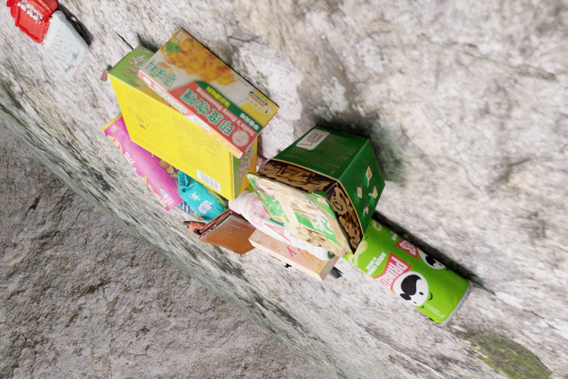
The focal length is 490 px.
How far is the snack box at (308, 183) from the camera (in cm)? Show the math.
Endpoints: (248, 175), (367, 225)
Real size: about 14.7 cm
Size in pixels = sqrt((367 - 248)^2 + (225 - 175)^2) = 129 px
Distance = focal length * real size / size in pixels = 490 * 14.7 / 129 = 55.8 cm
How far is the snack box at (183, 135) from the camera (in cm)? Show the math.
Endpoints: (108, 70), (246, 187)
Real size: about 26.1 cm
Size in pixels = sqrt((246 - 108)^2 + (187 - 70)^2) = 181 px
Distance = focal length * real size / size in pixels = 490 * 26.1 / 181 = 70.7 cm
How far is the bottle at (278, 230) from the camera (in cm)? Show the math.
Endpoints: (239, 195), (328, 260)
Real size: about 17.7 cm
Size in pixels = sqrt((328 - 239)^2 + (260 - 195)^2) = 110 px
Distance = focal length * real size / size in pixels = 490 * 17.7 / 110 = 78.8 cm
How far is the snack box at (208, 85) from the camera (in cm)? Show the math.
Endpoints: (157, 50), (259, 133)
Real size: about 15.8 cm
Size in pixels = sqrt((259 - 157)^2 + (133 - 50)^2) = 132 px
Distance = focal length * real size / size in pixels = 490 * 15.8 / 132 = 58.7 cm
